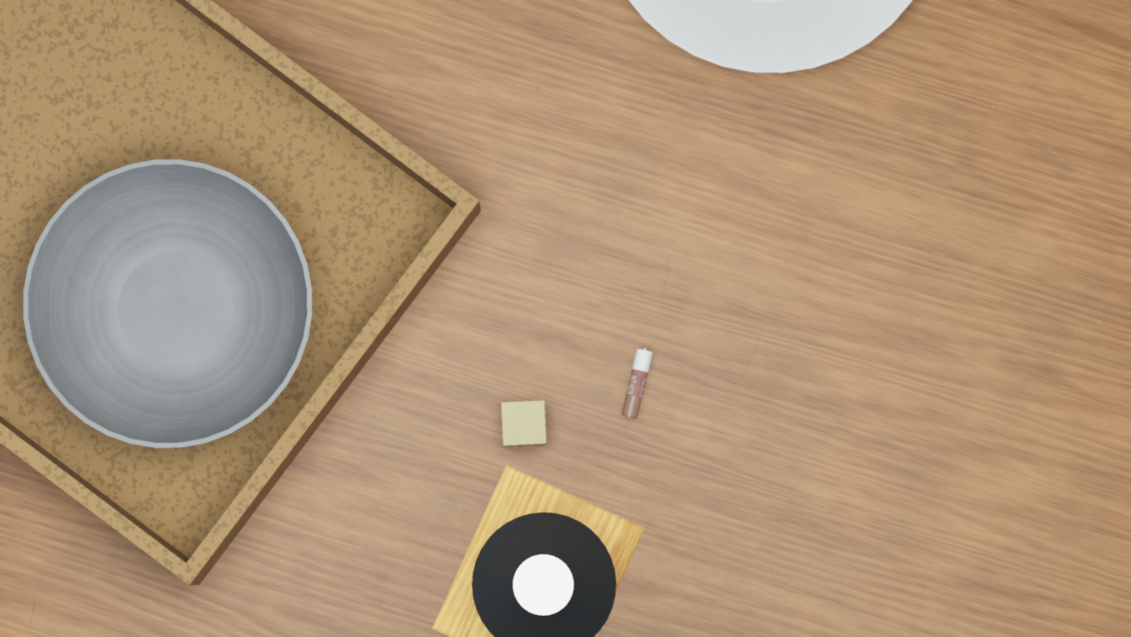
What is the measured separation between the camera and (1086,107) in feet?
9.028

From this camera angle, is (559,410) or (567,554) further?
(559,410)

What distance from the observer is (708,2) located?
274.7cm

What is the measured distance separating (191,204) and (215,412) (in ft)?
0.439

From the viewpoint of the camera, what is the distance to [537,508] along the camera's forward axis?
2.431 meters

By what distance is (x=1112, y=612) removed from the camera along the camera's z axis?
2732mm

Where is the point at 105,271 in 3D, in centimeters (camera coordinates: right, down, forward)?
(-29.4, -3.0, 273.3)

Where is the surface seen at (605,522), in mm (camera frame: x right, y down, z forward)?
(23, 116, 2430)

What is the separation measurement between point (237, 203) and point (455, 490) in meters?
0.231

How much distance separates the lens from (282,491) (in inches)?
107.72

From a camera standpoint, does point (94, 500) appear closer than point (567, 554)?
No

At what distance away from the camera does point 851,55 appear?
2.754m

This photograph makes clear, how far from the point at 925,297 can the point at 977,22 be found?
181 millimetres

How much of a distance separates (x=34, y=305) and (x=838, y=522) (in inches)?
20.87

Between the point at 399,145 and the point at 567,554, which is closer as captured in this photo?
the point at 567,554

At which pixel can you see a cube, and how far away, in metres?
(523, 423), 2.712 metres

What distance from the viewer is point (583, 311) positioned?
274.3 centimetres

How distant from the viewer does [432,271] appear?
2.720 meters

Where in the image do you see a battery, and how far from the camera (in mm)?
(636, 383), 2730 mm
